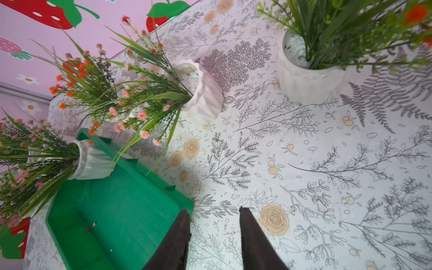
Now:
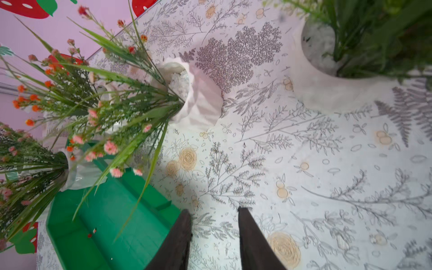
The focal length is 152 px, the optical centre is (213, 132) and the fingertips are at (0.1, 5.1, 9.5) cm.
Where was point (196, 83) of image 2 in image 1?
[204, 79]
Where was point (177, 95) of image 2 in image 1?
[187, 90]
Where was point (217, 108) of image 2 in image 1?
[219, 103]
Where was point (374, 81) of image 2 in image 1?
[331, 69]
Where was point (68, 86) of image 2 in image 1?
[94, 80]
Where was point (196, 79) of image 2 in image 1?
[204, 76]
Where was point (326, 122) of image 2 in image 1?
[306, 111]
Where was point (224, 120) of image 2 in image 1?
[224, 114]
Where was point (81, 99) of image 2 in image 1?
[104, 91]
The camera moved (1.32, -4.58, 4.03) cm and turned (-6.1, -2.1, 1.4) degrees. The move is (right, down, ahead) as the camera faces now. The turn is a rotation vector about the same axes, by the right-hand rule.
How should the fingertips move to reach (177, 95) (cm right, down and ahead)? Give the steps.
Match in image 1: (187, 90)
Lens distortion: small
Corrected for the turn = (187, 90) rotated by (6.1, 2.1, -1.4) degrees = (191, 73)
Disparity in y = 73 - 95 = -22 px
Pixels from centre = 73 - 132 = -59 px
Depth = (focal length * move down - pixels from centre * move ahead) / disparity = (152 * (-4.58) - (-59) * 4.03) / (-22) = (-696.16 - (-237.77)) / (-22) = -458.39 / (-22) = 20.8 cm
Right of the camera: about -4.9 cm
Down from the camera: about -4.7 cm
From the fingertips = (right, down, depth) - fingertips = (-4.9, -4.7, 20.8) - (0.1, 5.1, 9.5) = (-5.0, -9.8, 11.3) cm
Is that point where the fingertips would close? no
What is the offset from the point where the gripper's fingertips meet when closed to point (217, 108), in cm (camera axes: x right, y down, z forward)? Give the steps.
Match in image 1: (219, 103)
Lens distortion: small
Corrected for the turn = (219, 103) rotated by (6.1, 2.1, -1.4) degrees = (224, 86)
Disparity in y = 86 - 108 = -22 px
Pixels from centre = 86 - 132 = -46 px
Depth = (focal length * move down - pixels from centre * move ahead) / disparity = (152 * (-4.58) - (-46) * 4.03) / (-22) = (-696.16 - (-185.38)) / (-22) = -510.78 / (-22) = 23.2 cm
Right of the camera: about 0.6 cm
Down from the camera: about -3.4 cm
From the fingertips = (right, down, depth) - fingertips = (0.6, -3.4, 23.2) - (0.1, 5.1, 9.5) = (0.5, -8.5, 13.7) cm
Is that point where the fingertips would close? no
